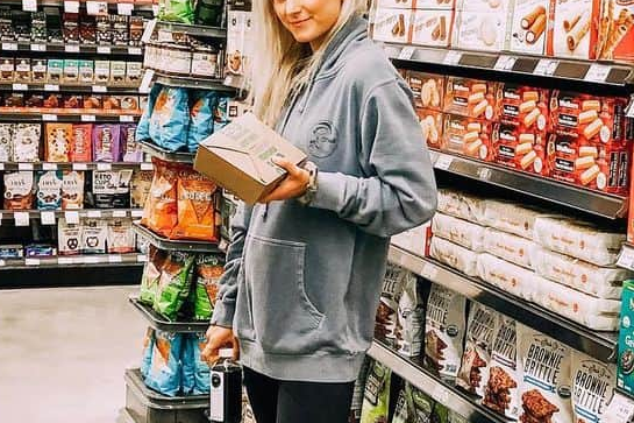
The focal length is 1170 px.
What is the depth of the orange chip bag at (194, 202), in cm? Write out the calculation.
Edge pixels: (192, 170), (191, 242)
Real span ≈ 29.3 cm
Span in the image = √((192 − 191)² + (242 − 170)²) = 72 px
Depth = focal length × real span ÷ span in the image = 1170 × 29.3 ÷ 72 = 476.1 cm
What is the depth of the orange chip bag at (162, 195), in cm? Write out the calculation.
Edge pixels: (169, 163), (156, 235)
Real span ≈ 30.1 cm
Span in the image = √((169 − 156)² + (235 − 163)²) = 73 px
Depth = focal length × real span ÷ span in the image = 1170 × 30.1 ÷ 73 = 482.4 cm
